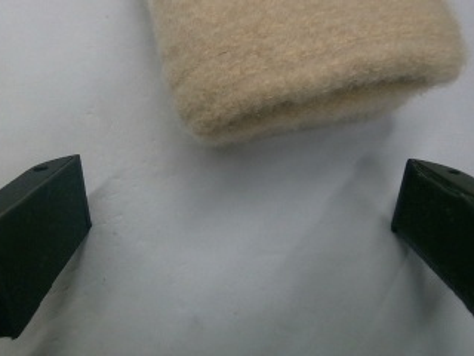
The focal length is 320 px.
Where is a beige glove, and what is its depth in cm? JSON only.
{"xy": [307, 63], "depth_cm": 7.5}
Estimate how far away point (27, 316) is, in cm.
6.4
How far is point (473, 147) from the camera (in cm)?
11.1
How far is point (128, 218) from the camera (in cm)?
9.7
